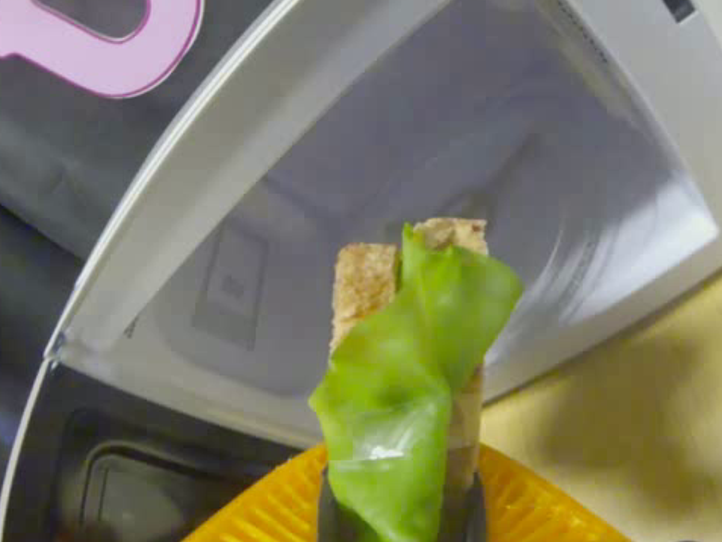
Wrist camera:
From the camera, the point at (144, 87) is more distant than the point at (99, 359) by 31.4 cm.
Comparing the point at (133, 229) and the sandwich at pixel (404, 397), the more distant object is the point at (133, 229).
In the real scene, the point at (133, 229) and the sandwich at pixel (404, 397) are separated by 11.6 cm, point to point.
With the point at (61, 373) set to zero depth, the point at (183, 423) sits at 4.3 cm.
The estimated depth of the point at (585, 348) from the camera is 27.2 cm.
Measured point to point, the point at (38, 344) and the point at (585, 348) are 75.3 cm apart.
